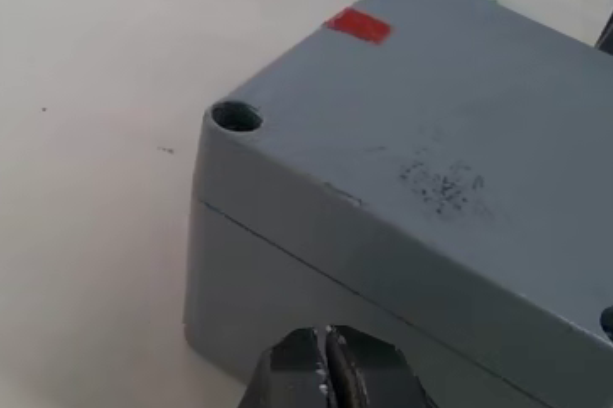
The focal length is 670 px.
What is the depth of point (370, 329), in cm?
10.5
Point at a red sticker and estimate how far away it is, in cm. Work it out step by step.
Position in the image: (353, 22)
Edge pixels: (336, 16), (386, 35)
Size in pixels = √((386 − 336)² + (35 − 16)²) = 53 px
Real size ≈ 1.0 cm
Depth = focal length × real size / size in pixels = 670 × 1.0 / 53 = 12.6 cm
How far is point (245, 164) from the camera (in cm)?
10.1
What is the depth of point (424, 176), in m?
0.10
